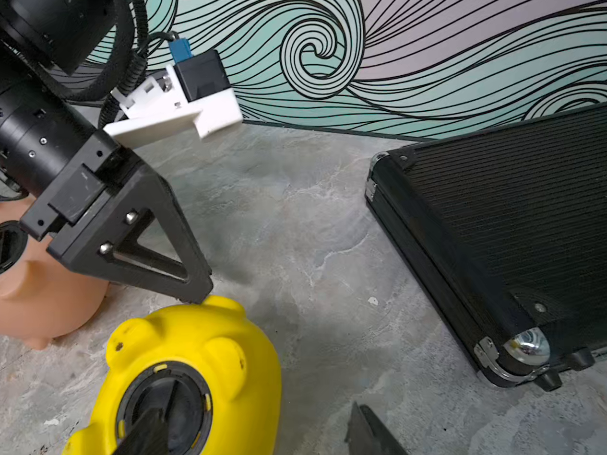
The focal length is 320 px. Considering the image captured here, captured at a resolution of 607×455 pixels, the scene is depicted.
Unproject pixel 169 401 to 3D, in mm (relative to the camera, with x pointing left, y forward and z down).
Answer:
(66, 146, 79)

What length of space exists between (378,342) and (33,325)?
27.1cm

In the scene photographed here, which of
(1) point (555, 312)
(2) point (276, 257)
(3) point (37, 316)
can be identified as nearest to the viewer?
(3) point (37, 316)

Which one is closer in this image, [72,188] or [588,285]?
[72,188]

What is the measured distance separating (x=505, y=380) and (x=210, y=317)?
20.8 cm

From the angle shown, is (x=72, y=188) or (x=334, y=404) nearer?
(x=72, y=188)

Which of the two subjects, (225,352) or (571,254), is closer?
(225,352)

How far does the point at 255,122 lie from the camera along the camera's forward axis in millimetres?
543

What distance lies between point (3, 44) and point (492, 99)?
514 mm

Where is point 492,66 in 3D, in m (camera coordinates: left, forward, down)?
(-0.223, 0.448, -0.183)

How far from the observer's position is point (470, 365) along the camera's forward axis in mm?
277

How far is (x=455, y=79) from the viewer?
0.463 m

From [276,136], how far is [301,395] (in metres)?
0.341

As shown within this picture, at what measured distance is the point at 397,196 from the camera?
316mm

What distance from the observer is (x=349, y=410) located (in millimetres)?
245

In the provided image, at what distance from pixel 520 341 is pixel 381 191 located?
0.160 metres

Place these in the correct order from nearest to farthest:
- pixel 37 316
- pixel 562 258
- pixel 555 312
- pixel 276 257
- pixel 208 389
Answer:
pixel 208 389 < pixel 37 316 < pixel 555 312 < pixel 562 258 < pixel 276 257

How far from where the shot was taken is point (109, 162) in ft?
0.534

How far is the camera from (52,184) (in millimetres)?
148

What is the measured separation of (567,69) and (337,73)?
259 mm

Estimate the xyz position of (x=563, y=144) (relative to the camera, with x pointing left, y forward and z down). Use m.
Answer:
(-0.253, 0.375, -0.076)

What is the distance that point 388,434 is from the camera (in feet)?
0.267

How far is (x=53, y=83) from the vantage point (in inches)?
6.95
